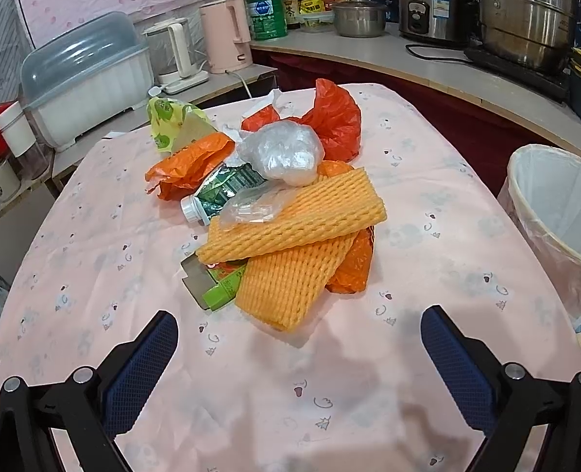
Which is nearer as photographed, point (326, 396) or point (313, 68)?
point (326, 396)

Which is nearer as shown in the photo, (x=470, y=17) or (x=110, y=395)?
(x=110, y=395)

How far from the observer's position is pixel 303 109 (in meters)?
0.49

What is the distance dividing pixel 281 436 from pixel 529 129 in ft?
1.80

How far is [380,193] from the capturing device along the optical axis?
12.51 inches

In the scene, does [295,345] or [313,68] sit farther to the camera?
[313,68]

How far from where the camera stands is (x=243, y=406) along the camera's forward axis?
189 millimetres

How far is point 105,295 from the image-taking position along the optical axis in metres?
0.27

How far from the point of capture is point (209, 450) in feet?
0.55

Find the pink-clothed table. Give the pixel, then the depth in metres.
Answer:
(344, 416), 0.175 metres

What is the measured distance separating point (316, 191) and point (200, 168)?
0.13 m

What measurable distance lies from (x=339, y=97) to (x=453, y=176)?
0.17 meters

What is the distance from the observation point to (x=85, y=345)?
0.23 m

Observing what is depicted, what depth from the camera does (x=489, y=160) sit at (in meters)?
0.56

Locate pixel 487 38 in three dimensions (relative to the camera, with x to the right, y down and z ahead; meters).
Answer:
(0.478, -0.474, 0.485)

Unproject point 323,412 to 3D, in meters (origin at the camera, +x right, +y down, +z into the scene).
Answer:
(0.022, 0.121, 0.179)

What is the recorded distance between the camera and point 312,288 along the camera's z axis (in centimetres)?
21.1

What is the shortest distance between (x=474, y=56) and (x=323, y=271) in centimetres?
68.3
